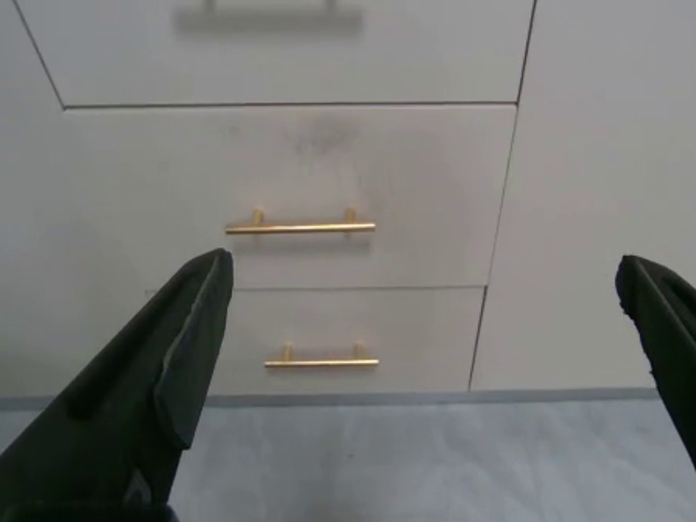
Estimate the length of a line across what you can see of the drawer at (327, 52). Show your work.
True span ≈ 38.3 cm
Endpoints: (41, 52), (523, 52)
Span in the image = 523 − 41 = 482 px
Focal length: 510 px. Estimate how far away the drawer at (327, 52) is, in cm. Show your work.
Depth = focal length × true span ÷ span in the image = 510 × 38.3 ÷ 482 = 40.5 cm
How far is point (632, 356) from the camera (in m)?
0.68
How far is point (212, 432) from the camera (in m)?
0.79
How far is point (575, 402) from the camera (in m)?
0.82
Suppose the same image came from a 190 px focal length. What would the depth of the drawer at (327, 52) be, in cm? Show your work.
Depth = focal length × true span ÷ span in the image = 190 × 38.3 ÷ 482 = 15.1 cm
